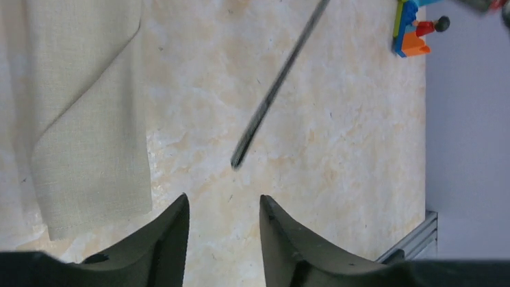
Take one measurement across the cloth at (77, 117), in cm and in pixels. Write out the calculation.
Physical size ≈ 8.2 cm
Opposite edges: (34, 120), (143, 114)
Apparent size = sqrt((143 - 34)^2 + (120 - 114)^2) = 109 px
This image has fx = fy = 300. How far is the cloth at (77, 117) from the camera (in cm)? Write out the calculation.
Depth = focal length * physical size / apparent size = 300 * 8.2 / 109 = 22.6 cm
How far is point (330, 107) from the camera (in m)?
0.456
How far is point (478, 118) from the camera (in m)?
0.651
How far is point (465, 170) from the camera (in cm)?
69.4
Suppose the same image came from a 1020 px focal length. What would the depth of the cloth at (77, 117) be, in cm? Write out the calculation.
Depth = focal length * physical size / apparent size = 1020 * 8.2 / 109 = 76.7 cm
